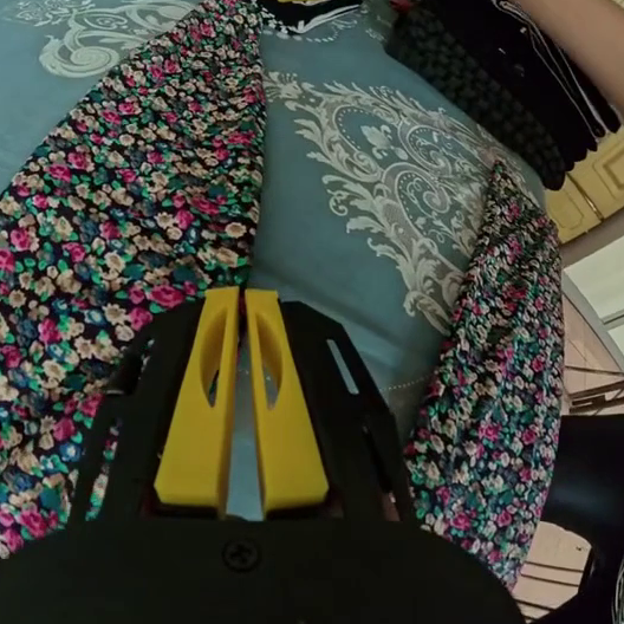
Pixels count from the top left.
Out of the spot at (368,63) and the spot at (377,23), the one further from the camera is the spot at (377,23).
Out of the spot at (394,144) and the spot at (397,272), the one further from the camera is the spot at (394,144).
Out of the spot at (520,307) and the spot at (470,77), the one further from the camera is the spot at (470,77).
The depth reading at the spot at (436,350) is 16 inches.
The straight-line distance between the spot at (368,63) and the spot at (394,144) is 10 inches.
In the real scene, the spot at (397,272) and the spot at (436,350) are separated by 4 inches, point to point.
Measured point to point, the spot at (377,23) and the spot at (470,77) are 13 inches apart.
